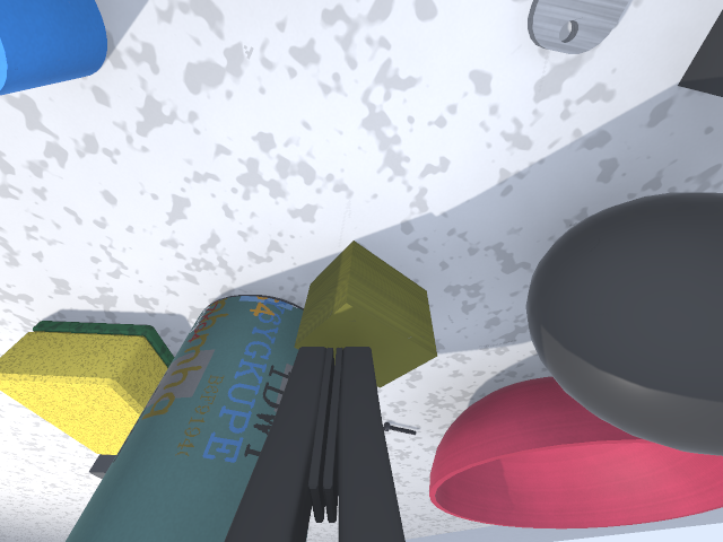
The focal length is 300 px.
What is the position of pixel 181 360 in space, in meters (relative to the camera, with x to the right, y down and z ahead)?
(-0.065, 0.033, 0.110)

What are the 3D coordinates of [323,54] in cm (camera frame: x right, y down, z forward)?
(-1.0, -5.5, 7.7)

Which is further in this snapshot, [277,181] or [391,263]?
[391,263]

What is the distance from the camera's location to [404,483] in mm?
301

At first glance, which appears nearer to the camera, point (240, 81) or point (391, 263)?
point (240, 81)

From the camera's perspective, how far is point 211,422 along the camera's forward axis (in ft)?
0.293

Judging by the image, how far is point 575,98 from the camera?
8.0cm

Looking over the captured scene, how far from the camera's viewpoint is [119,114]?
8.8 cm

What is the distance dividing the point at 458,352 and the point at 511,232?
74 millimetres

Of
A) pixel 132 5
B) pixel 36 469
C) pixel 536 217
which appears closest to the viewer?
pixel 132 5

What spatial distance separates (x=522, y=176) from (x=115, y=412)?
202mm

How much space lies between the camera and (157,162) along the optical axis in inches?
3.82

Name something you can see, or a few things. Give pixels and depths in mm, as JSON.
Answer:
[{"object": "bowl", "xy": [563, 472], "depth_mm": 204}, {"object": "block", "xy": [369, 313], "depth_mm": 93}, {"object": "sponge", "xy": [86, 377], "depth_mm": 130}, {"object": "ball", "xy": [639, 317], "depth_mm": 63}, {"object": "can", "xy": [199, 429], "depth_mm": 87}, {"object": "bolt", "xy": [398, 428], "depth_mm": 211}]

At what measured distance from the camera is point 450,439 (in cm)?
15.1

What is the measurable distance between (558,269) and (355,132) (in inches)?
2.68

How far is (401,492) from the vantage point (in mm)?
321

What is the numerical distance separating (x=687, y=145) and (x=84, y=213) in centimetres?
19.7

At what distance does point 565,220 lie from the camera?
10.4cm
